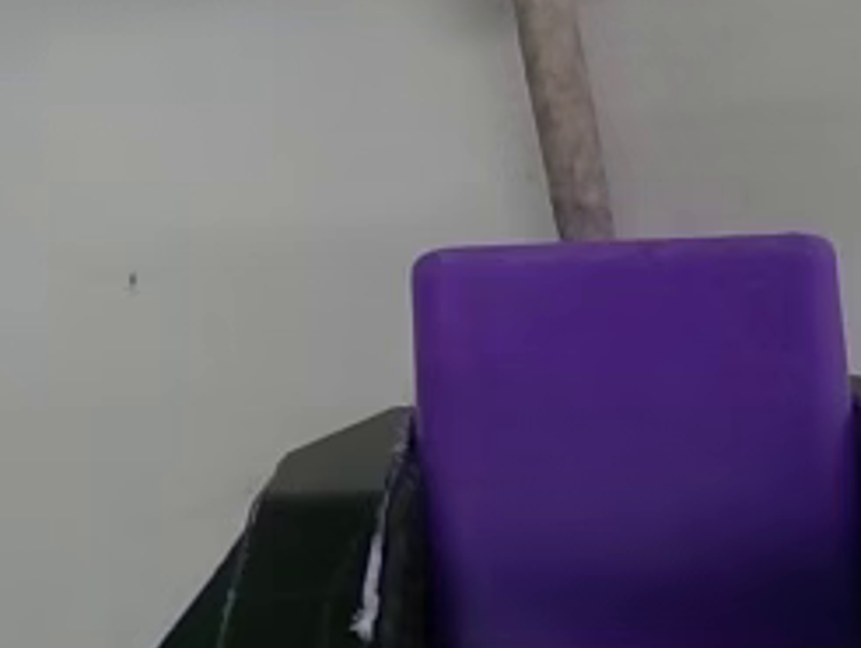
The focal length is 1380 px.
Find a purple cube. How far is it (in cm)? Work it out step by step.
Position in the image: (631, 401)
Endpoints: (427, 490), (853, 472)
Span in the image = sqrt((853 - 427)^2 + (490 - 472)^2) = 426 px
Real span ≈ 2.6 cm
Distance = focal length * real span / span in the image = 1380 * 2.6 / 426 = 8.4 cm
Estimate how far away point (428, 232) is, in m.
0.114
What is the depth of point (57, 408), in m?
0.110
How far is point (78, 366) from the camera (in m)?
0.111
